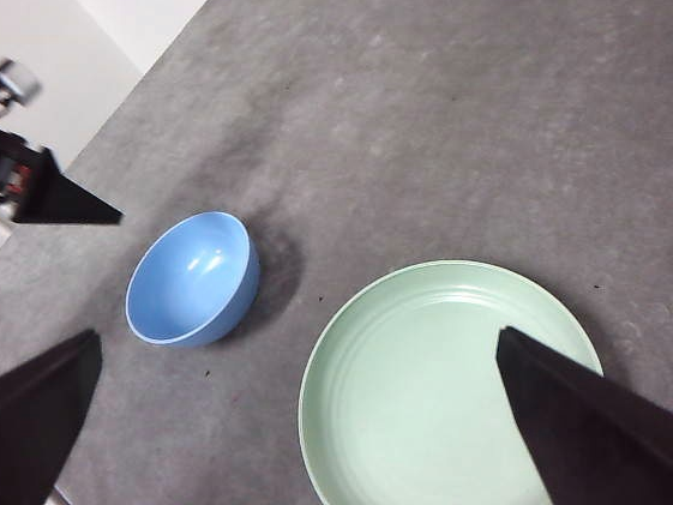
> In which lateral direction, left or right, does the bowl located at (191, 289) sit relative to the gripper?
left
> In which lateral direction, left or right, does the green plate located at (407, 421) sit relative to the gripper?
right
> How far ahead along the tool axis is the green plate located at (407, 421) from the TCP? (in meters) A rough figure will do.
0.19 m
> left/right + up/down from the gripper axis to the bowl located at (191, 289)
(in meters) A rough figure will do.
left 0.11 m / down 0.19 m
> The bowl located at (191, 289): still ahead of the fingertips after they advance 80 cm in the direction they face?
no
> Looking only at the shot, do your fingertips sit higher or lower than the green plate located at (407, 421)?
higher
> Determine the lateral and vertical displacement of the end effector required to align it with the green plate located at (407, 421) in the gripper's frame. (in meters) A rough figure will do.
right 0.07 m / down 0.19 m
